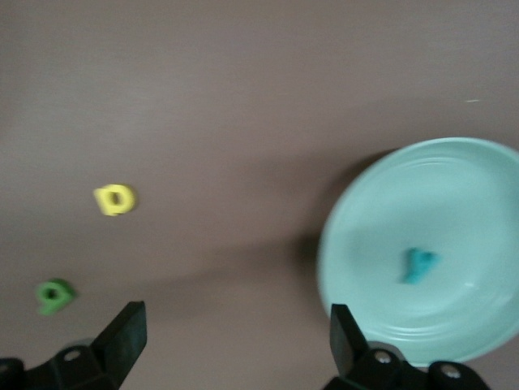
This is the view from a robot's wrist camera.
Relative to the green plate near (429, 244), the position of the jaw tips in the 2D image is lower.
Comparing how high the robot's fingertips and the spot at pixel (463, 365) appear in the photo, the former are higher.
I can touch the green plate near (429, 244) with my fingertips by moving 15.8 centimeters right, 0.5 centimeters up and 10.8 centimeters forward.
